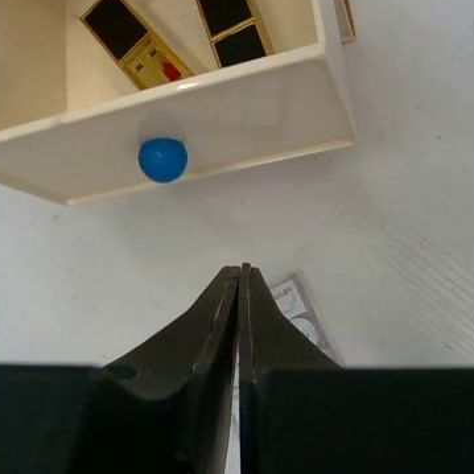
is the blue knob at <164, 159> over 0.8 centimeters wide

Yes

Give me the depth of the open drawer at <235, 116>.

It's about 18.3 centimeters away.

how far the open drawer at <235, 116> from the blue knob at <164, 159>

My estimate is 3.3 centimeters.

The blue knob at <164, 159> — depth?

It's roughly 19.5 centimeters from the lens.

